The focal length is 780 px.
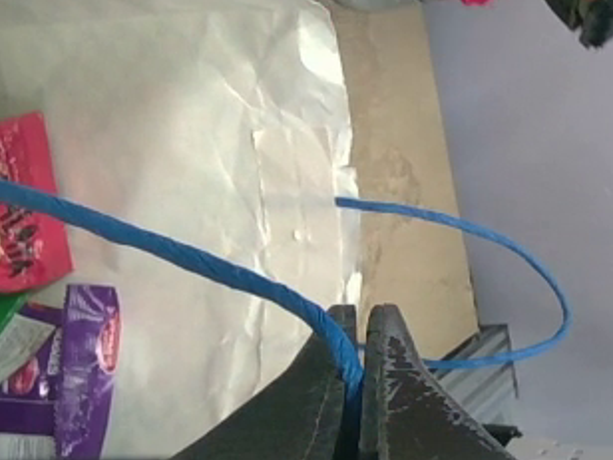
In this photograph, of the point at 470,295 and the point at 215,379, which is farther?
the point at 470,295

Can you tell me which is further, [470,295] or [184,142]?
[470,295]

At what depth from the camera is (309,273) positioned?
398mm

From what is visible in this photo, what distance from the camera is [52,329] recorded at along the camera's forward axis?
0.407 meters

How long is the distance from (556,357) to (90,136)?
0.705 meters

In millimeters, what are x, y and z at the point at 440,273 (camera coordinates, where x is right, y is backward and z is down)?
(156, -888, 50)

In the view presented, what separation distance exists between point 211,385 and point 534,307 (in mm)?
635

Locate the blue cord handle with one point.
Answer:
(142,237)

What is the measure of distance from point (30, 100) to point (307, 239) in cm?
16.4

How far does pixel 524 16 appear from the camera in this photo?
863 millimetres

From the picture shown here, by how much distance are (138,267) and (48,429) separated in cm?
8.8

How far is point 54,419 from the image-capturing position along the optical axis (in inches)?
15.38

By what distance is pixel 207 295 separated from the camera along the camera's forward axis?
40.7 cm

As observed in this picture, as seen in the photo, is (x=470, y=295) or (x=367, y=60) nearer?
(x=367, y=60)

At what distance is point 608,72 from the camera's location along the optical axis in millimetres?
816

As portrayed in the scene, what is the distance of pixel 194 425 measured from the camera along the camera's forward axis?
1.324 ft

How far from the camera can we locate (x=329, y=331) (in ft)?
0.408

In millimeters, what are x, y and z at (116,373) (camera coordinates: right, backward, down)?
(-93, -406, 71)
